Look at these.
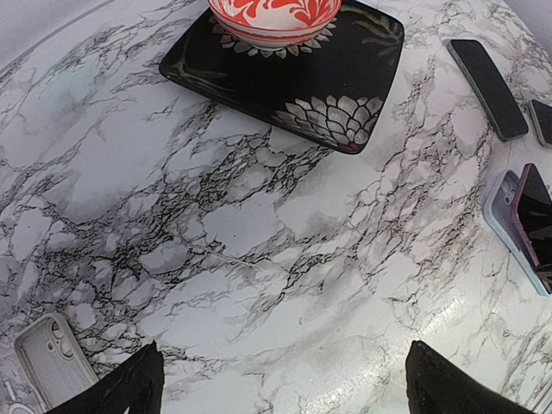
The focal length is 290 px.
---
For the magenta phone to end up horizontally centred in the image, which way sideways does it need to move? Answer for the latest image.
left

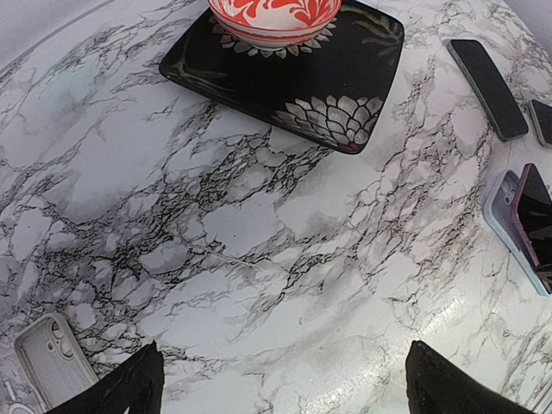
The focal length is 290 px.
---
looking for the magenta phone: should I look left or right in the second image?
right

